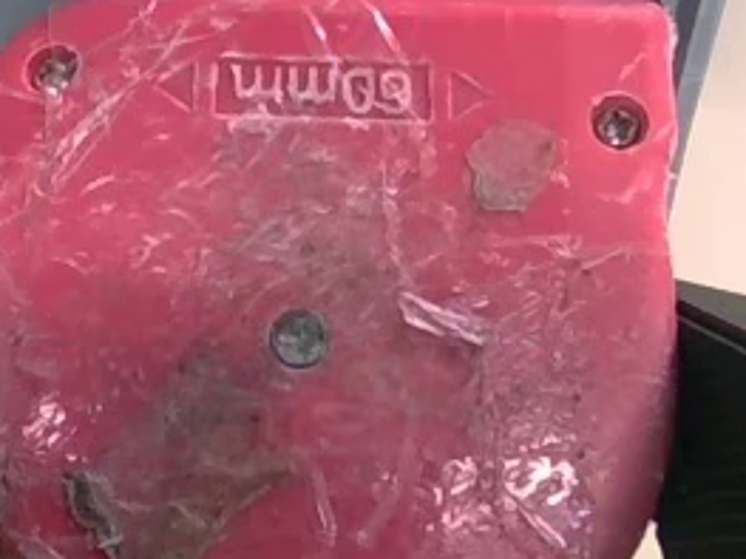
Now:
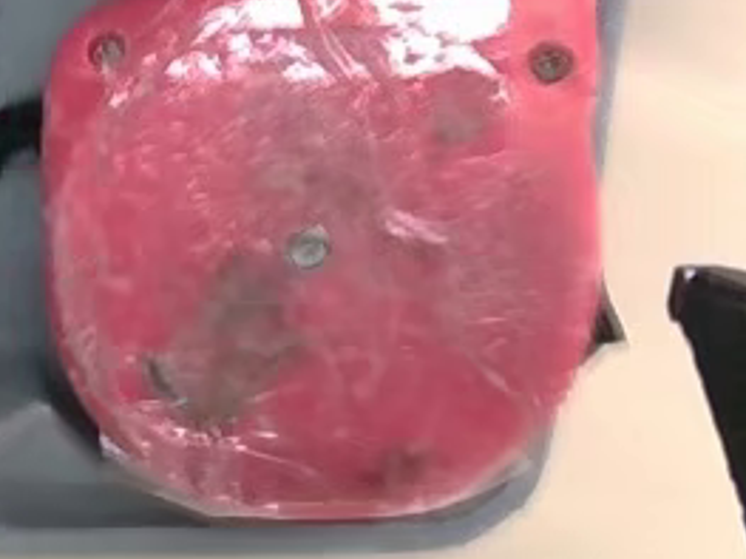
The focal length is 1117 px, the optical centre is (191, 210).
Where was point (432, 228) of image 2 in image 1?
[465, 323]
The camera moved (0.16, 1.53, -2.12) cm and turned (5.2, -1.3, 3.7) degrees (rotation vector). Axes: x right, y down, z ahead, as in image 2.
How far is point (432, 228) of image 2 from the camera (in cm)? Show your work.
In image 1: (465, 323)
Lens distortion: small
Corrected for the turn = (465, 323) rotated by (-5.2, 1.3, -3.7) degrees = (506, 408)
Shift in y = 408 - 228 = 180 px
Pixels from centre = 408 - 210 = 198 px
Depth = (focal length · move down - pixels from centre · move ahead) / shift = (1117 · 1.53 - 198 · (-2.12)) / 180 = (1709.01 - (-419.76)) / 180 = 2128.77 / 180 = 11.8 cm
